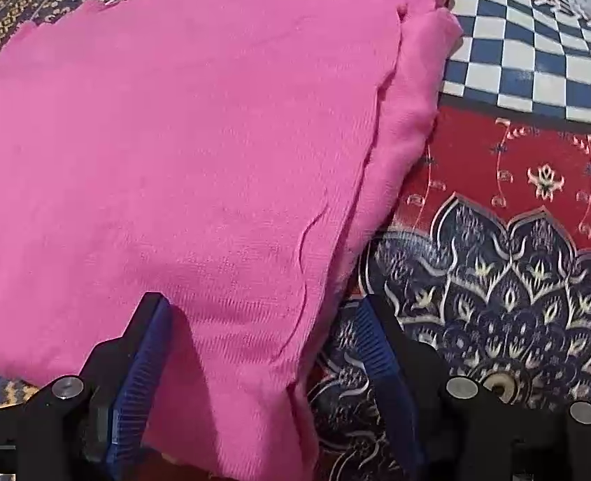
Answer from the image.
viewer distance to pixel (306, 192): 4.9 inches
deeper of pixel (525, 374) and pixel (126, 214): pixel (126, 214)
more distant: pixel (115, 284) or pixel (52, 153): pixel (52, 153)
camera-nearest of pixel (0, 98) and pixel (233, 172): pixel (233, 172)
distance between pixel (306, 192) and pixel (52, 153): 4.0 inches
